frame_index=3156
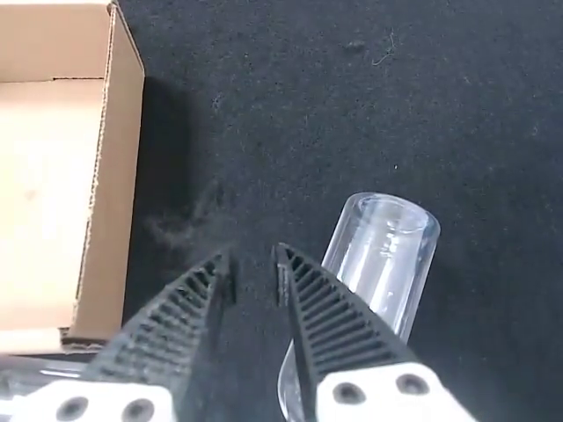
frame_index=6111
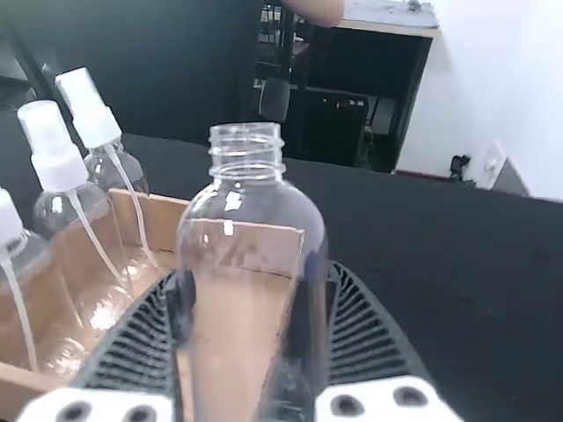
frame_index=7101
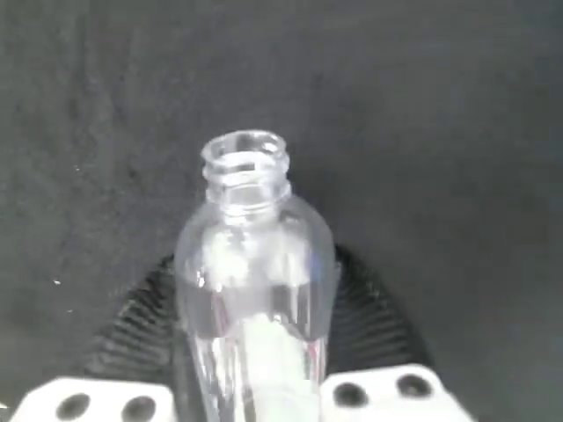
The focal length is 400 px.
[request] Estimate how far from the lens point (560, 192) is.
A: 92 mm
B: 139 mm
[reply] B: 139 mm
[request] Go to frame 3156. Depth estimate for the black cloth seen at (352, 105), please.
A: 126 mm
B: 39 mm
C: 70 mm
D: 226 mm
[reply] D: 226 mm
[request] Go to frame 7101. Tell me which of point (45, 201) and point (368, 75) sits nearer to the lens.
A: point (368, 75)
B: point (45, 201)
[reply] A: point (368, 75)
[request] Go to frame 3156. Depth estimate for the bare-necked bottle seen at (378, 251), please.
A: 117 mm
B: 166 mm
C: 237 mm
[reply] B: 166 mm
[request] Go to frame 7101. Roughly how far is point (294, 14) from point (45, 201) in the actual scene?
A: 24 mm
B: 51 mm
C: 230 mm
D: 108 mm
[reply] D: 108 mm
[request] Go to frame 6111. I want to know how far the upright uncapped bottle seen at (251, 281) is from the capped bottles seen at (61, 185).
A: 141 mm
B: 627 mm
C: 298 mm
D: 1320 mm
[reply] A: 141 mm
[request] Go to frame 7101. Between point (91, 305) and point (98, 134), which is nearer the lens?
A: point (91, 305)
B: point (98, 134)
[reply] B: point (98, 134)
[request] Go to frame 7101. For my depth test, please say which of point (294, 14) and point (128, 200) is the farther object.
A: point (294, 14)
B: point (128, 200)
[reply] B: point (128, 200)
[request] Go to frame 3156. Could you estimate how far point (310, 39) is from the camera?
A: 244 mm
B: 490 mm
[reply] A: 244 mm
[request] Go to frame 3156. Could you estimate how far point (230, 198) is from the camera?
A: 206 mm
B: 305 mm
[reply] A: 206 mm
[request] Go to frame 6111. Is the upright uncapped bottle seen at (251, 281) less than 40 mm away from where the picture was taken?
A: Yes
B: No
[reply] B: No
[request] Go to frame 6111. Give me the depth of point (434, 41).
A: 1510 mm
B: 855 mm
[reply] A: 1510 mm
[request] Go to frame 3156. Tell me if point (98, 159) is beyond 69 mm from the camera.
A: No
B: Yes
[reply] B: Yes
